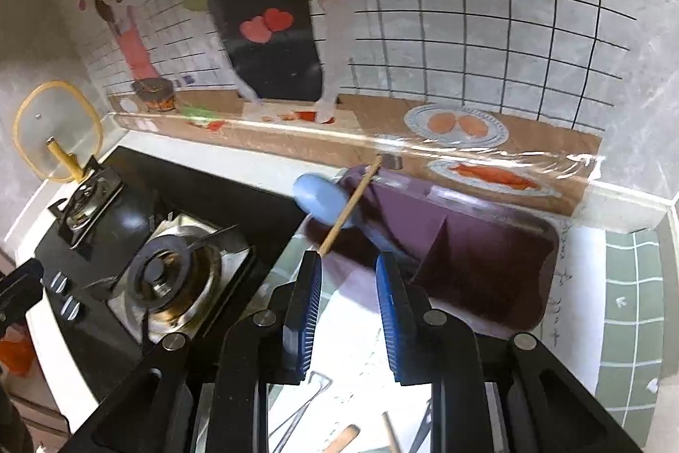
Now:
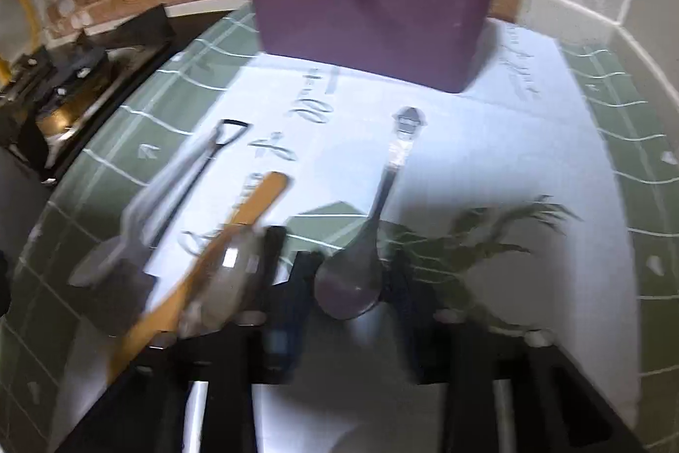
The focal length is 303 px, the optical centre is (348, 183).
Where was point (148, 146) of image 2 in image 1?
hidden
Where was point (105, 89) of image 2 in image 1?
[201, 290]
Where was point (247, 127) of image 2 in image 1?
[329, 383]
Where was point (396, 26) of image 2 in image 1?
hidden
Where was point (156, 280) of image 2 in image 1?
out of view
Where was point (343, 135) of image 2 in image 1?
[396, 399]
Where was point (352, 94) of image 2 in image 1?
hidden
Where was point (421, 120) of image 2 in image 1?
hidden
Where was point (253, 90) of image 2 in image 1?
[333, 343]
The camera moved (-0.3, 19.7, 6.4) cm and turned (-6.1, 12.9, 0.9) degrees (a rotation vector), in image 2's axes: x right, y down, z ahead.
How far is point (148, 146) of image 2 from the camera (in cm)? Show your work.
In image 1: hidden, so can't triangulate
Estimated depth ≈ 17.4 cm
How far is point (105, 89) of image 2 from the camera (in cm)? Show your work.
In image 1: (201, 290)
Lens distortion: too large to triangulate
Estimated depth ≈ 22.2 cm
